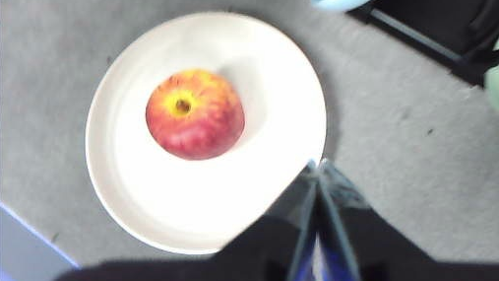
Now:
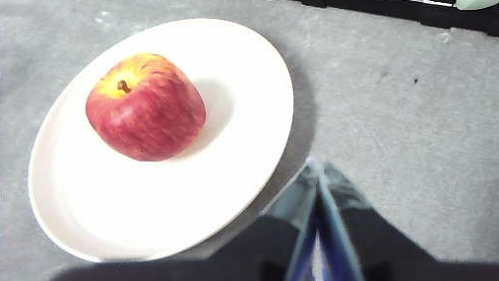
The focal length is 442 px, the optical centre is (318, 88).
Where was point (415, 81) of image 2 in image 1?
[429, 132]
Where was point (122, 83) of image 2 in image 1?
[181, 102]
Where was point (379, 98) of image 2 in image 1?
[395, 139]
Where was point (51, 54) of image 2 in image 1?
out of view
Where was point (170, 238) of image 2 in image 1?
[207, 227]
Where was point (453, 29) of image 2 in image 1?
[476, 87]
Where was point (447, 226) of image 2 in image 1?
hidden
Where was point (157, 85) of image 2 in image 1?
[214, 117]
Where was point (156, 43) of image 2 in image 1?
[202, 30]
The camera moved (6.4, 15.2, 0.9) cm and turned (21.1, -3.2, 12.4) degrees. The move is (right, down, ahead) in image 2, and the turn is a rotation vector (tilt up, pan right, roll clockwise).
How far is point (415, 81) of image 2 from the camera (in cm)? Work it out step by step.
Match in image 1: (429, 132)
Lens distortion: small
Without the rotation = (429, 132) rotated by (-21.1, 3.2, -12.4) degrees = (496, 280)
Disparity in y = 280 - 81 = 199 px
Pixels from centre = 280 - 88 = 192 px
Depth = (focal length * move down - pixels from centre * move ahead) / disparity = (442 * 15.2 - 192 * 0.9) / 199 = (6718.4 - 172.8) / 199 = 6545.6 / 199 = 32.9 cm
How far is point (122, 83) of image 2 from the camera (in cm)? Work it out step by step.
Match in image 1: (181, 102)
Lens distortion: small
Without the rotation = (181, 102) rotated by (-21.1, 3.2, -12.4) degrees = (221, 302)
Disparity in y = 302 - 83 = 219 px
Pixels from centre = 302 - 88 = 214 px
Depth = (focal length * move down - pixels from centre * move ahead) / disparity = (442 * 15.2 - 214 * 0.9) / 219 = (6718.4 - 192.6) / 219 = 6525.8 / 219 = 29.8 cm
